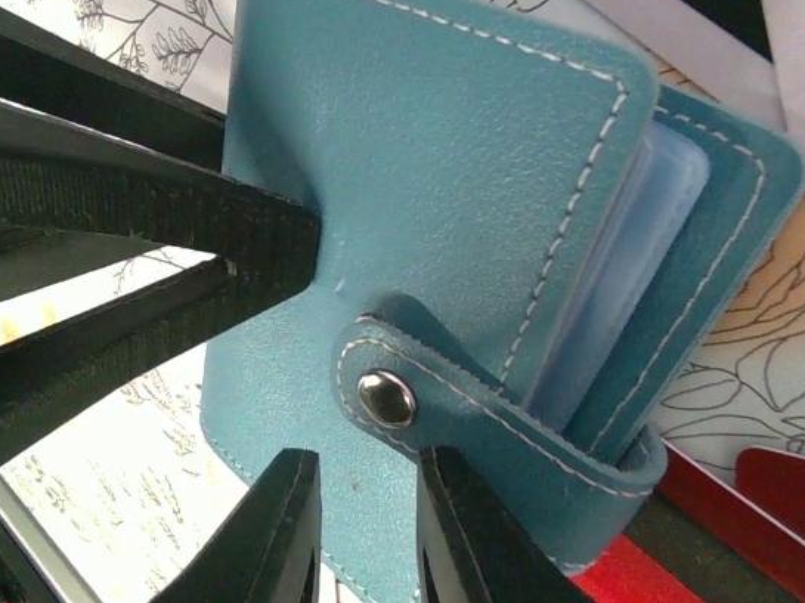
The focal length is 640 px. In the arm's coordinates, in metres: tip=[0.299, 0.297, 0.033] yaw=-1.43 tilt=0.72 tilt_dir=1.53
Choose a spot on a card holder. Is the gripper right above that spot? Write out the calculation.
Card holder: at (433, 116)
Spot straight below the gripper: (397, 466)
Error right in the picture: about 0.003 m
Error up in the picture: about 0.053 m
Picture right, in the arm's axes = (cos(yaw), sin(yaw)) = (cos(-1.43), sin(-1.43)) = (0.140, -0.990)
Picture up, in the arm's axes = (-sin(yaw), cos(yaw)) = (0.990, 0.140)
Move = error right * picture right + error up * picture up = 0.003 * (0.140, -0.990) + 0.053 * (0.990, 0.140) = (0.053, 0.004) m
Goal = tip + move = (0.299, 0.297) + (0.053, 0.004) = (0.352, 0.301) m
Length of the move = sqrt(0.053^2 + 0.004^2) = 0.053 m
Lined up (within 0.02 m)? 0.053 >= 0.02, so no
